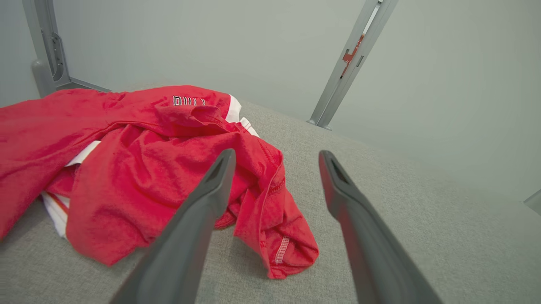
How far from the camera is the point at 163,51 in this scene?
69.2 centimetres

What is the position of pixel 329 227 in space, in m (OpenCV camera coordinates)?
(0.067, 0.094, 0.237)

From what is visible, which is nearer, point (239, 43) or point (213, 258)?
point (213, 258)

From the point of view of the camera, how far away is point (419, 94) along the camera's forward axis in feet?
2.18

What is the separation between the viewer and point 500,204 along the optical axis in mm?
433

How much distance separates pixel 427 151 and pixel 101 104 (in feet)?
3.17

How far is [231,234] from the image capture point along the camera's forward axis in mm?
199

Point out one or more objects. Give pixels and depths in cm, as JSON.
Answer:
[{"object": "thick hemmed lobe", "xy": [287, 249], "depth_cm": 19.1}]

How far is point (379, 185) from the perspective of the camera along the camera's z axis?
0.33 m

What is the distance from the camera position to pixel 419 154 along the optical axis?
793 mm

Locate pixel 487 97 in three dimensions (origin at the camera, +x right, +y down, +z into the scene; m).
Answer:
(0.702, -0.158, 0.638)

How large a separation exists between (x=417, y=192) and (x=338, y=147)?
0.15m

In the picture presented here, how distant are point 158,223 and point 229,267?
0.07 metres

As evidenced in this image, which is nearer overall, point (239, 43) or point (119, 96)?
point (119, 96)

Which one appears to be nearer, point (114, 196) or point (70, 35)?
point (114, 196)

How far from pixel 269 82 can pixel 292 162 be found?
0.47 meters

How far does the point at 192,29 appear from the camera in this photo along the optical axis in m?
0.64

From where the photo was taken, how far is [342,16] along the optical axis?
57.3cm
